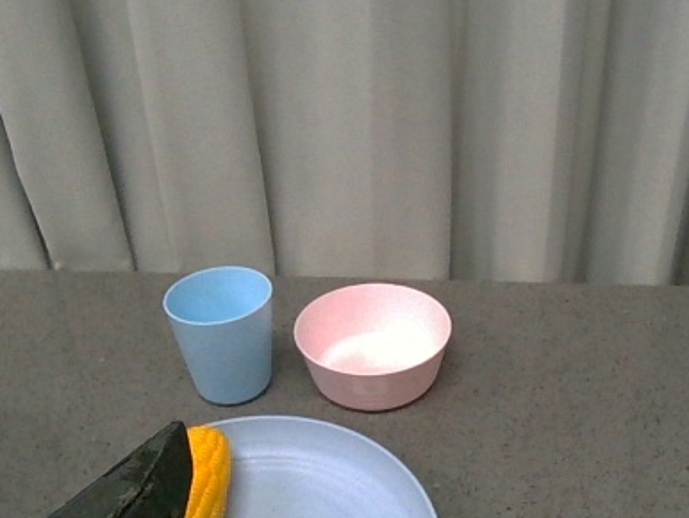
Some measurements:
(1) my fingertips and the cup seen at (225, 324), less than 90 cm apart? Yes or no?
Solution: yes
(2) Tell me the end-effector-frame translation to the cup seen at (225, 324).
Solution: 13.5 cm to the left; 19.8 cm down; 32.7 cm forward
